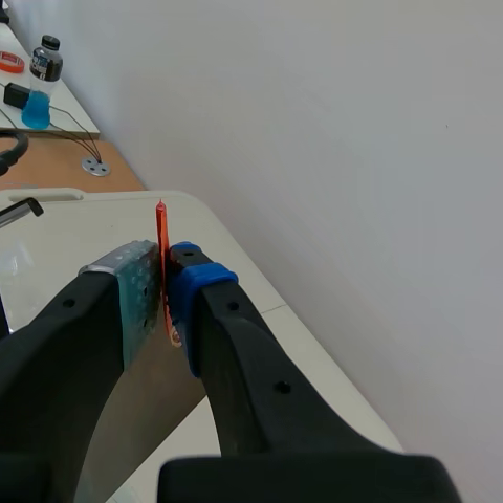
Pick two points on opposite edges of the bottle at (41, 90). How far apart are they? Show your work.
Actual span ≈ 22.7 cm
Endpoints: (34, 128), (52, 37)
Span in pixels = √((52 − 34)² + (128 − 37)²) = 93 px
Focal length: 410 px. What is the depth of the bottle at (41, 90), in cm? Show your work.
Depth = focal length × actual span ÷ span in pixels = 410 × 22.7 ÷ 93 = 100.1 cm
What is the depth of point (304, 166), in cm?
73.4
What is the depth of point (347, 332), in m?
0.718
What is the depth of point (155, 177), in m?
1.050
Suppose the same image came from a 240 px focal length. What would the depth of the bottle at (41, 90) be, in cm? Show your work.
Depth = focal length × actual span ÷ span in pixels = 240 × 22.7 ÷ 93 = 58.6 cm
